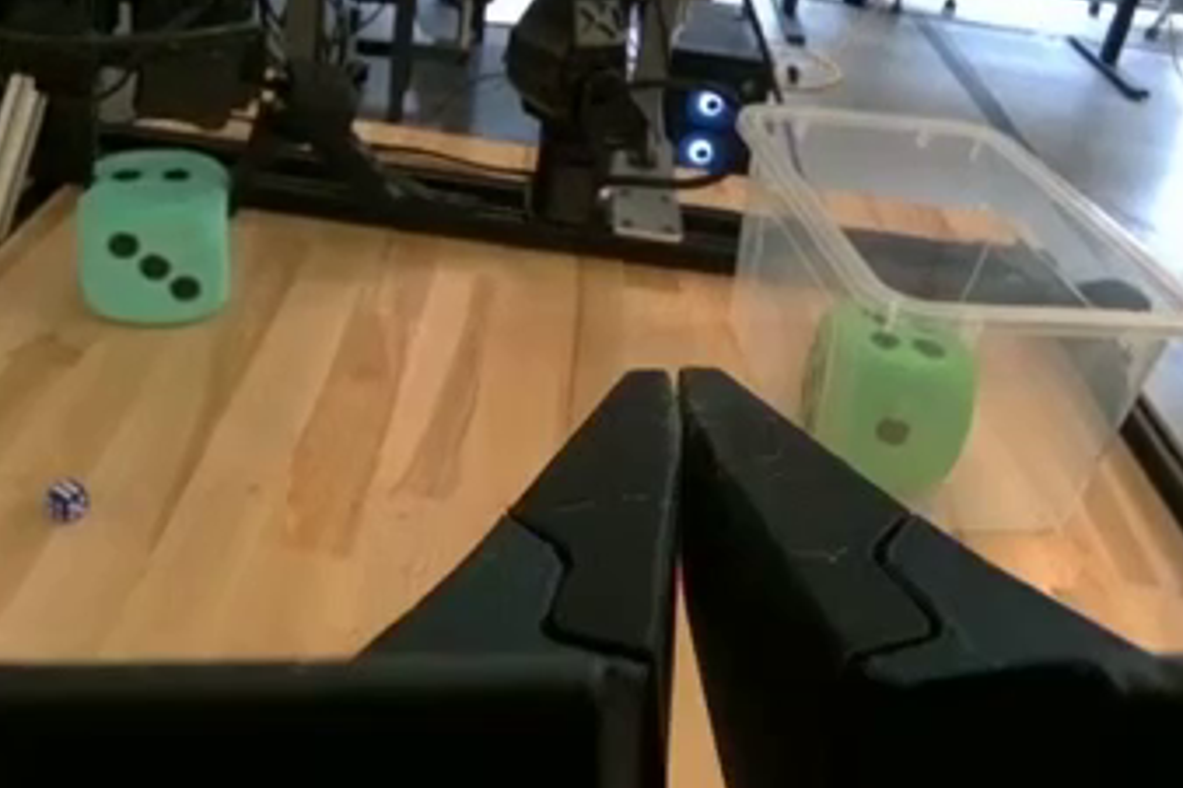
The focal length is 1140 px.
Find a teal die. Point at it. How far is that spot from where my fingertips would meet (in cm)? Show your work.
Where the fingertips would meet: at (700, 425), depth ~ 10.9 cm
Teal die: at (155, 204), depth ~ 65.8 cm
Ahead = object depth - fingertip depth = 65.8 - 10.9 = 54.9 cm
Right of the fingertips ~ -26.2 cm
Down from the fingertips ~ -3.4 cm
Straight-line distance = sqrt(ahead**2 + right**2 + down**2) = sqrt(54.9**2 + (-26.2)**2 + (-3.4)**2) = 60.9 cm
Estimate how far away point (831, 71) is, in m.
3.789
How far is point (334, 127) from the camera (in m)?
0.787
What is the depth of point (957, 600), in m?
0.064
